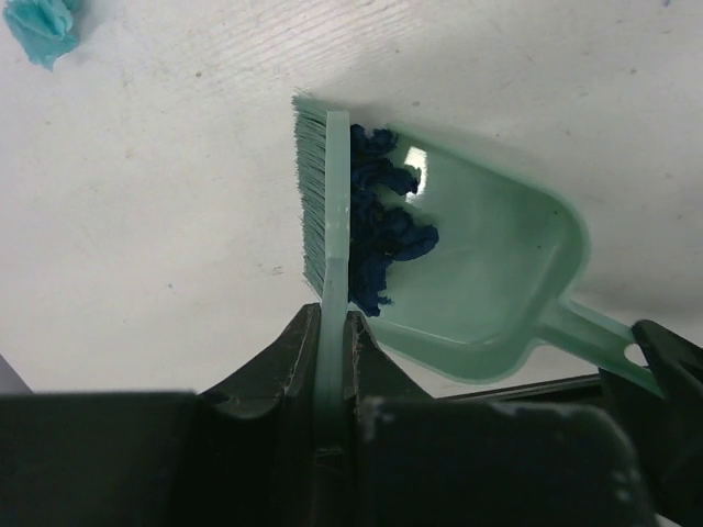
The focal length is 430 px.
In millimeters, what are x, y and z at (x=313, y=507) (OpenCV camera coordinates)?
(-7, 49, 89)

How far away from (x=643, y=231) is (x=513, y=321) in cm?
9.1

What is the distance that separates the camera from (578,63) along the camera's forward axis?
0.711 feet

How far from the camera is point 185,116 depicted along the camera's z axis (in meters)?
0.259

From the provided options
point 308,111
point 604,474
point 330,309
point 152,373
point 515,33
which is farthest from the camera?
point 152,373

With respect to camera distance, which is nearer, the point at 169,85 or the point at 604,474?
the point at 604,474

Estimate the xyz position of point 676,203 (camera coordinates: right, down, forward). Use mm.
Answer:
(185, -37, 241)

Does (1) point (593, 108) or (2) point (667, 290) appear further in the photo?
(2) point (667, 290)

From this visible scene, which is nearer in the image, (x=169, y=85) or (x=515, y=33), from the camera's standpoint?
(x=515, y=33)

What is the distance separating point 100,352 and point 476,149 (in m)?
0.339

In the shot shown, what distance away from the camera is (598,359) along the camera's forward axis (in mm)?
235

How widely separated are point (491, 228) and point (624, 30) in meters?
0.117

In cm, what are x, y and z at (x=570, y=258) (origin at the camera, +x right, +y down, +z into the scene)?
(13.3, -0.6, 25.7)

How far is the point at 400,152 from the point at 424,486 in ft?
0.776

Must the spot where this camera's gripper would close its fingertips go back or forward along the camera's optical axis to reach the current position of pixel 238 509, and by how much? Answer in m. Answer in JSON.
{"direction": "back", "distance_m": 0.104}

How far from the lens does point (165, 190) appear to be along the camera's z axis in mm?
284

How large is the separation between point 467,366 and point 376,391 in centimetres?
22.7

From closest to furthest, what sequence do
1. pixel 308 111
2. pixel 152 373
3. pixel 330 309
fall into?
1. pixel 330 309
2. pixel 308 111
3. pixel 152 373

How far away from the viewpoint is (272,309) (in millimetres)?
317

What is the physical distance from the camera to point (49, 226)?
0.311m

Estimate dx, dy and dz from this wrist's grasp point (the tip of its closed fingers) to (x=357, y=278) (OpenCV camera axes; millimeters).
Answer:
(10, -11, 104)

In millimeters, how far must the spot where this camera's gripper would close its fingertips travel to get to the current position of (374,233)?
111

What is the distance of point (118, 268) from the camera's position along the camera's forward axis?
12.61 inches

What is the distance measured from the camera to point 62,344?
1.206 ft

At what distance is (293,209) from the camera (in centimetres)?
27.7

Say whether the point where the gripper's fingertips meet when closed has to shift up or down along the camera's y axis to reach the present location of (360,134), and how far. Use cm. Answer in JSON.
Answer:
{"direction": "up", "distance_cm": 9.2}

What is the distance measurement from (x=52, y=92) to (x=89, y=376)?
0.241m
